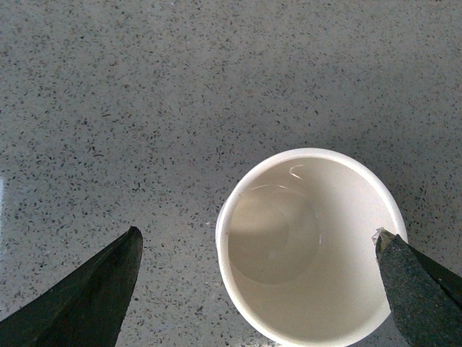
I need to know whether the mug at 299,222 is less than 0.05 m from the hand's fingertips.

no

